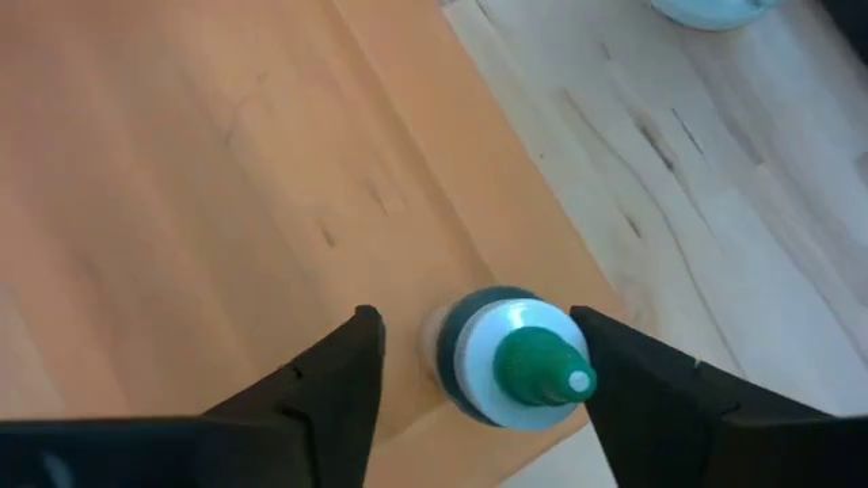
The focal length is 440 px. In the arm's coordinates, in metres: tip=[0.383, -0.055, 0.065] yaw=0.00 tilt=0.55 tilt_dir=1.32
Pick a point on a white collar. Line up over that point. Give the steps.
White collar: at (478, 363)
Spot straight below the gripper: (478, 321)
Offset right in the image ≈ -0.004 m
Offset up in the image ≈ -0.009 m
Image right, in the arm's axes = (cos(yaw), sin(yaw)) = (cos(0.00), sin(0.00)) = (1.000, 0.000)
Image up, in the arm's axes = (-sin(yaw), cos(yaw)) = (0.000, 1.000)
Move = offset right × image right + offset up × image up = -0.004 × (1.000, 0.000) + (-0.009) × (0.000, 1.000) = (-0.004, -0.009) m
Goal = tip + move = (0.383, -0.055) + (-0.004, -0.009) = (0.379, -0.064) m
Length of the move = √((-0.004)² + (-0.009)²) = 0.010 m
Lined up to begin with (within 0.02 m)? 0.010 < 0.02, so yes
